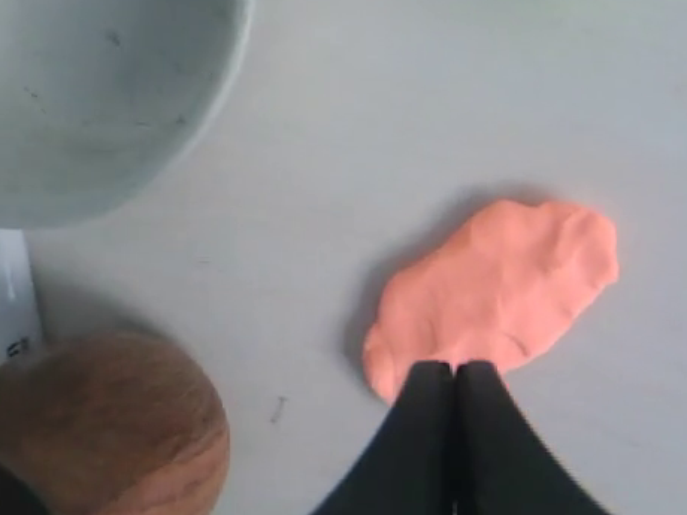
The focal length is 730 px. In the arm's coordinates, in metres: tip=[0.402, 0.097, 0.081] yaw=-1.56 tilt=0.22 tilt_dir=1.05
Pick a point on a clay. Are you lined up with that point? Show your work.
Clay: pixel (495, 296)
Going straight down, the gripper lands at: (508, 254)
Offset right in the image: about -0.003 m
Offset up in the image: about -0.012 m
Image right, in the arm's axes = (cos(yaw), sin(yaw)) = (cos(-1.56), sin(-1.56)) = (0.011, -1.000)
Image up, in the arm's axes = (-sin(yaw), cos(yaw)) = (1.000, 0.011)
Move = offset right * image right + offset up * image up = -0.003 * (0.011, -1.000) + (-0.012) * (1.000, 0.011) = (-0.012, 0.003) m
Goal = tip + move = (0.402, 0.097) + (-0.012, 0.003) = (0.390, 0.100) m
Distance to move = sqrt((-0.012)^2 + 0.003^2) = 0.012 m
Lined up (within 0.02 m)? 0.012 < 0.02, so yes
